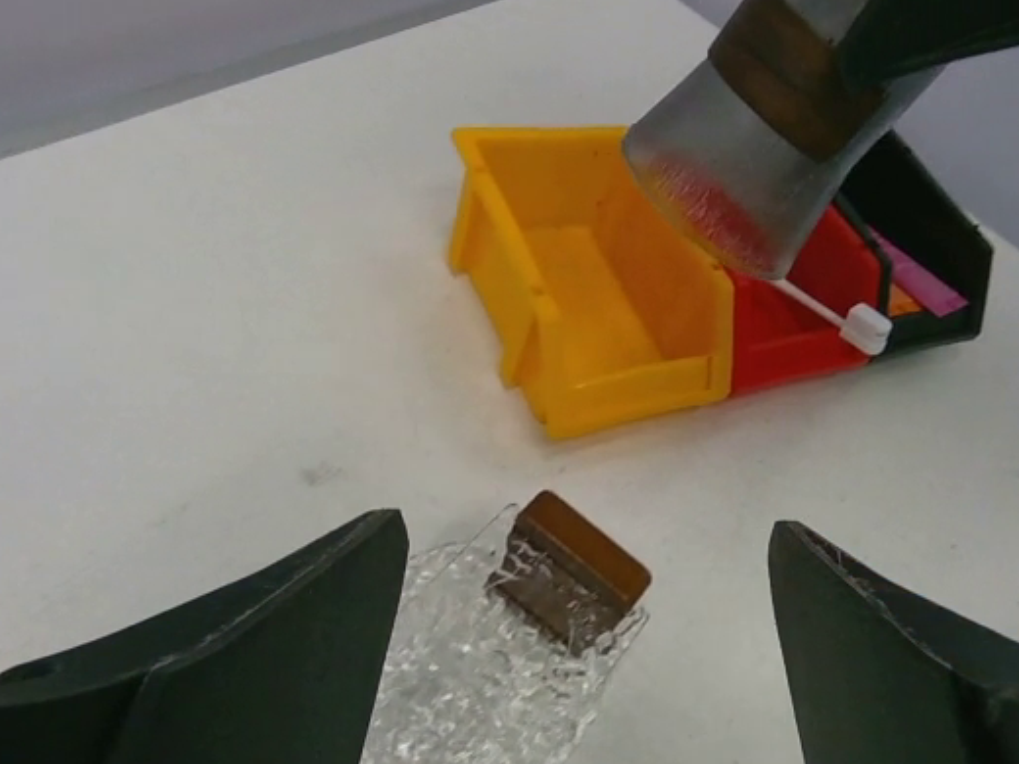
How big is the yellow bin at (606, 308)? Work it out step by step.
Physical size: about 15.1 cm
Opposite edges: (475, 284), (730, 281)
Size in the image = sqrt((730 - 475)^2 + (284 - 281)^2) = 255 px
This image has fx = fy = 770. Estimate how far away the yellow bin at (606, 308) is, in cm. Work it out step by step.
Depth = focal length * physical size / size in the image = 770 * 15.1 / 255 = 45.6 cm
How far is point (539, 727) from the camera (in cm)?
34.5
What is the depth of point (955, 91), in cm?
70.4
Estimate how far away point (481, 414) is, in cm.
42.9
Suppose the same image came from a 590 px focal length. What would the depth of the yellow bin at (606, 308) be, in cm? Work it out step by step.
Depth = focal length * physical size / size in the image = 590 * 15.1 / 255 = 34.9 cm
